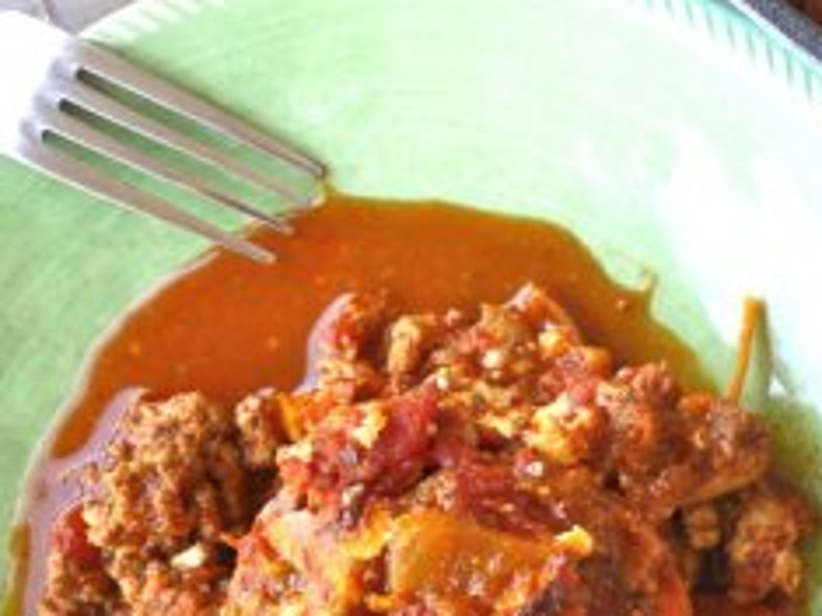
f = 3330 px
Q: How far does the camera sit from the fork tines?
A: About 60.6 centimetres.
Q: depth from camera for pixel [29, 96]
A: 59.2 centimetres.
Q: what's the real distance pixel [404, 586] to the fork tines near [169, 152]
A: Close to 10.1 centimetres.
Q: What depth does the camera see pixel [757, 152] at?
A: Depth: 60.0 centimetres.
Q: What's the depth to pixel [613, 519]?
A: It's roughly 57.5 centimetres from the lens.
